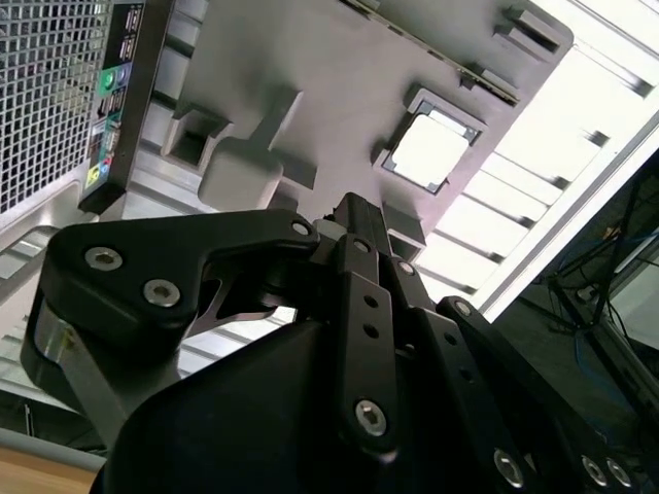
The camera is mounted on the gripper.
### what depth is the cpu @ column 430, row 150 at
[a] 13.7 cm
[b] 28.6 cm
b

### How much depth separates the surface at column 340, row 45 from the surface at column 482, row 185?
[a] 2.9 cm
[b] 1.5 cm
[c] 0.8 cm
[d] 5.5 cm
d

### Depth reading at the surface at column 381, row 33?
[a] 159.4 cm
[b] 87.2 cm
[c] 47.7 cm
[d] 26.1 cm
d

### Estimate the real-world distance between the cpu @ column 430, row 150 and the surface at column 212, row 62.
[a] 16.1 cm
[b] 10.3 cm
a

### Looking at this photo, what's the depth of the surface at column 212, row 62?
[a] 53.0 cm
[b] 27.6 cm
b

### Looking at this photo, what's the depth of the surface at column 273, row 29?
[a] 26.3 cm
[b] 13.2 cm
a

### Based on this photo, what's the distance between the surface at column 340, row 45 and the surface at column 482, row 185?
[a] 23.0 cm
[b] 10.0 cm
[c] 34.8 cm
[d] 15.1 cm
d

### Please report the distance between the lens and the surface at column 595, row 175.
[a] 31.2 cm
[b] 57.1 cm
a

